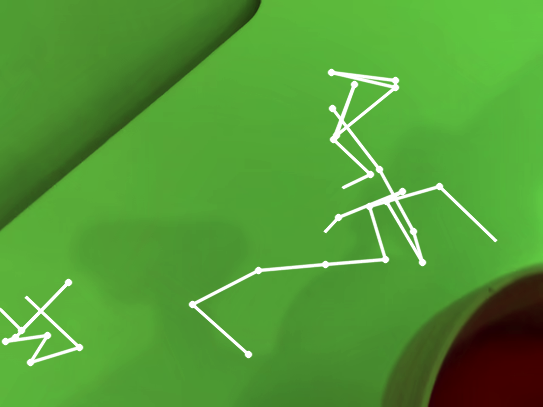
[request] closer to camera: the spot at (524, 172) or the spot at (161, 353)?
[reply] The spot at (161, 353).
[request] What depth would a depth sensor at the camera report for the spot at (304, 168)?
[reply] Around 360 mm.
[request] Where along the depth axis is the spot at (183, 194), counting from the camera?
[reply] Around 352 mm.
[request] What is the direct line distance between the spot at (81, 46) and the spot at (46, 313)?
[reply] Around 169 mm.
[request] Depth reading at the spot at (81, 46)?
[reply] Around 332 mm.
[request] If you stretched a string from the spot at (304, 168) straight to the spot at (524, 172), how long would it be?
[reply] Around 152 mm.
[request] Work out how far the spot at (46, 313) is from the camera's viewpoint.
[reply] Around 318 mm.
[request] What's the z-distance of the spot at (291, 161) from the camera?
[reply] Around 362 mm.
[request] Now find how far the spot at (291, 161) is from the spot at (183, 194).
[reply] Around 78 mm.
